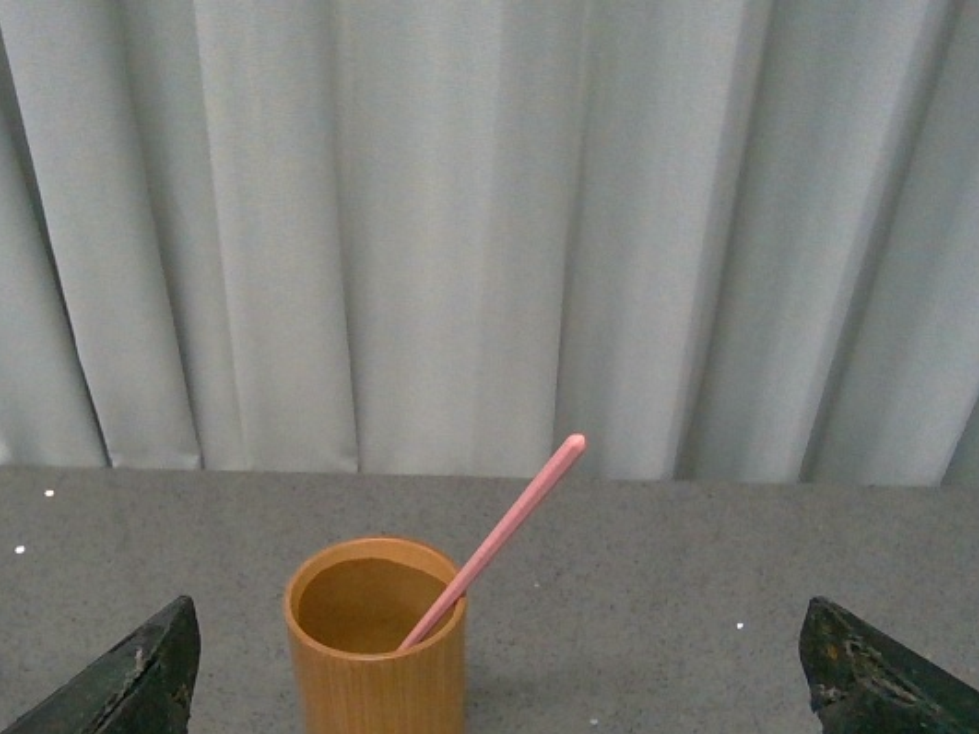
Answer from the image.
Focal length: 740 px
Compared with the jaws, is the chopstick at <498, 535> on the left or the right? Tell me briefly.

The chopstick at <498, 535> lies to the gripper's right.

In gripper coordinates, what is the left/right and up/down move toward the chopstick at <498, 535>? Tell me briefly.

Move the gripper 2.2 centimeters right and 11.0 centimeters down.

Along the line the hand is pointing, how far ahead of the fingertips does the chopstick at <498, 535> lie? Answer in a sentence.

The fingertips would draw level with the chopstick at <498, 535> after a forward move of 16.6 centimeters.

